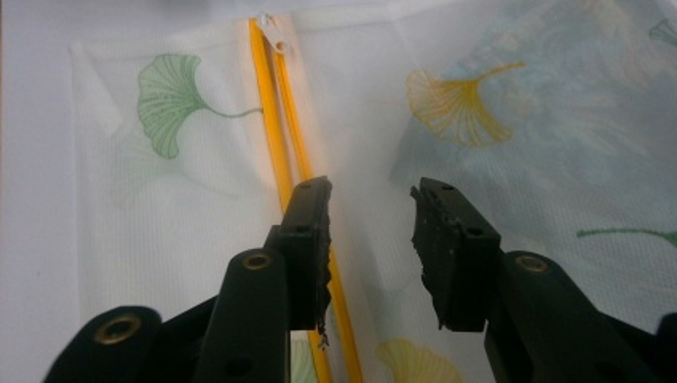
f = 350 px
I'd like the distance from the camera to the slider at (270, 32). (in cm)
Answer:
18.0 centimetres
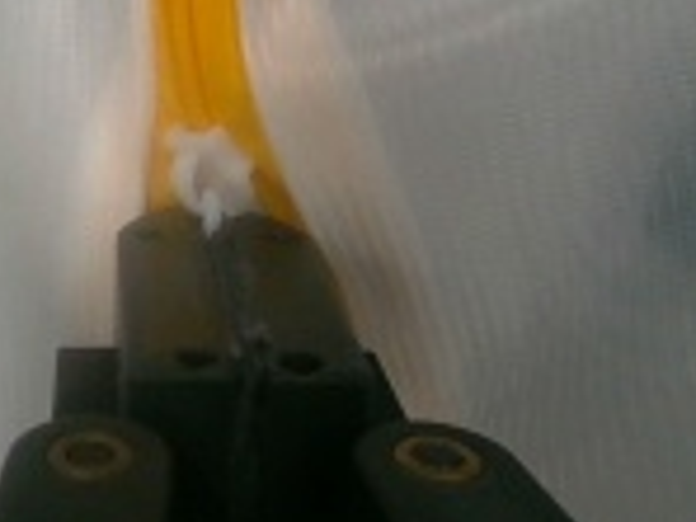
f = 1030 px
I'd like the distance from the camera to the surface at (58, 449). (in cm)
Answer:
6.7 centimetres
